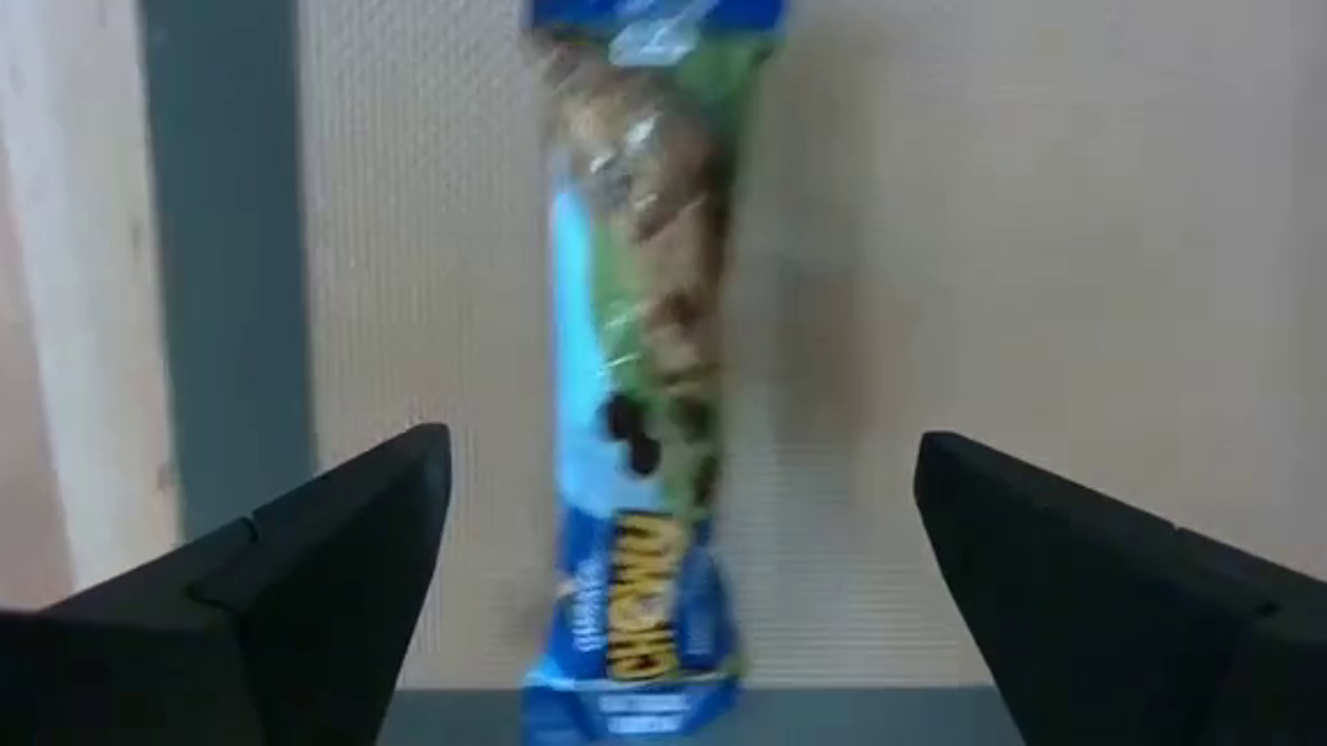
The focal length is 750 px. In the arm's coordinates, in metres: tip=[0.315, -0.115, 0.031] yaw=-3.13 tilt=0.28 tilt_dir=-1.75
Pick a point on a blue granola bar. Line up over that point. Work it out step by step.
Blue granola bar: at (648, 355)
Where the gripper would land: (683, 435)
Gap right in the image: about -0.007 m
Gap up in the image: about 0.015 m
Image right, in the arm's axes = (cos(yaw), sin(yaw)) = (cos(-3.13), sin(-3.13)) = (-1.000, -0.012)
Image up, in the arm's axes = (-sin(yaw), cos(yaw)) = (0.012, -1.000)
Move = gap right * image right + gap up * image up = -0.007 * (-1.000, -0.012) + 0.015 * (0.012, -1.000) = (0.007, -0.015) m
Target = tip + move = (0.315, -0.115) + (0.007, -0.015) = (0.322, -0.130) m
Length of the move = sqrt(0.007^2 + (-0.015)^2) = 0.017 m
Lined up to begin with (within 0.02 m)? 0.017 < 0.02, so yes
